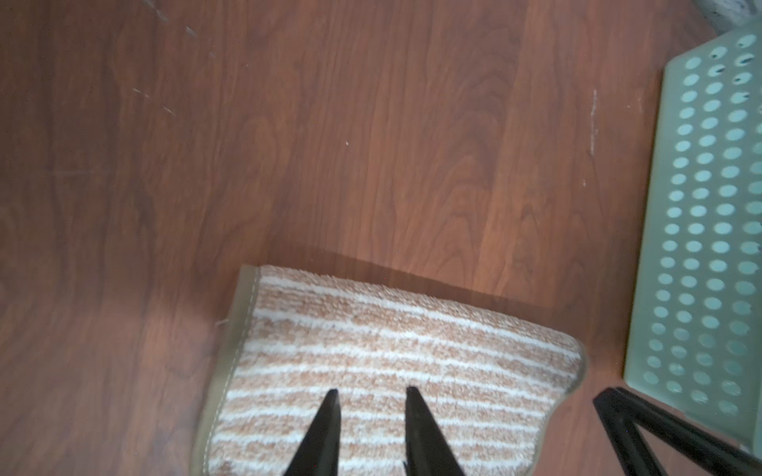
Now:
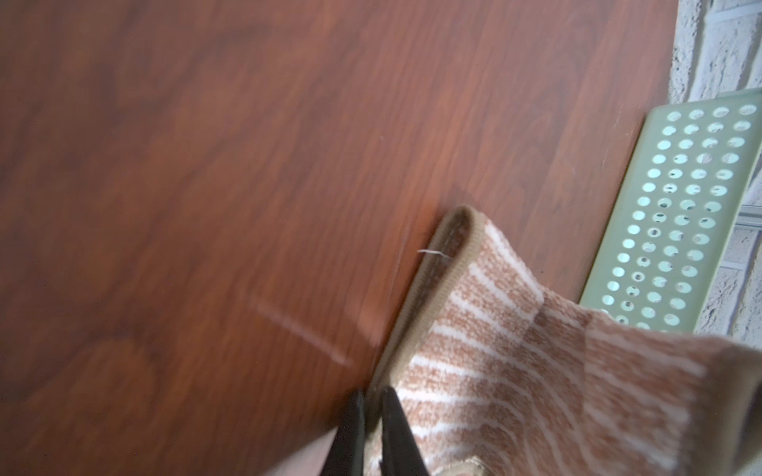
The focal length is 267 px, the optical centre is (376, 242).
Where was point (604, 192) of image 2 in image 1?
[621, 177]
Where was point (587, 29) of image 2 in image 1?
[500, 82]
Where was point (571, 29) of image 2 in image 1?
[478, 95]
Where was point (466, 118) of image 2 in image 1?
[387, 201]
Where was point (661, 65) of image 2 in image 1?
[668, 25]
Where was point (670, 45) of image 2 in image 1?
out of view
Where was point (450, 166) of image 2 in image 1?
[383, 232]
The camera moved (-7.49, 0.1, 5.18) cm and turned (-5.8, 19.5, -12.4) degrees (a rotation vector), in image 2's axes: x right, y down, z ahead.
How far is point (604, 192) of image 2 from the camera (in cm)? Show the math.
In image 1: (621, 177)
Lens distortion: small
Without the rotation = (621, 177) rotated by (5.8, -19.5, 12.4) degrees = (501, 200)
Disparity in x = 501 − 604 = -103 px
Pixels from centre = 501 − 376 = 125 px
Depth = (focal length × move right − pixels from centre × move ahead) / disparity = (267 × (-7.49) − 125 × 5.18) / (-103) = (-1999.83 − 647.5) / (-103) = -2647.33 / (-103) = 25.7 cm
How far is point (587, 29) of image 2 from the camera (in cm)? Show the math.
In image 1: (500, 82)
Lens distortion: small, but non-square pixels can throw off triangulation
Depth by eye ≈ 15.2 cm
